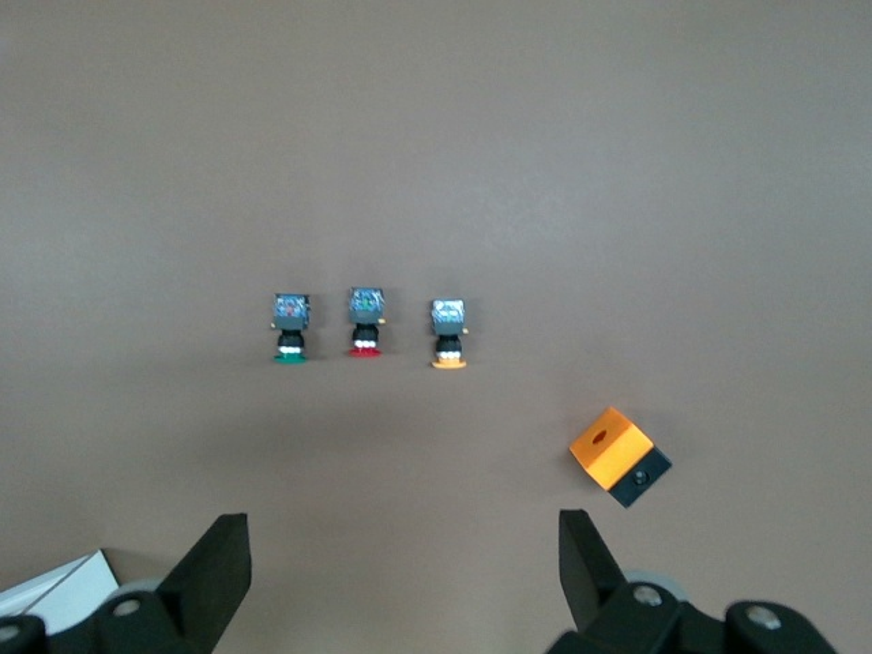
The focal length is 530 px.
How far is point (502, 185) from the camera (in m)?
0.61
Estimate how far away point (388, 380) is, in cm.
63.4
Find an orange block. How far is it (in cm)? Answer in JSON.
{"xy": [613, 443], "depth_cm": 56.2}
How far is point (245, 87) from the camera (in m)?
0.59
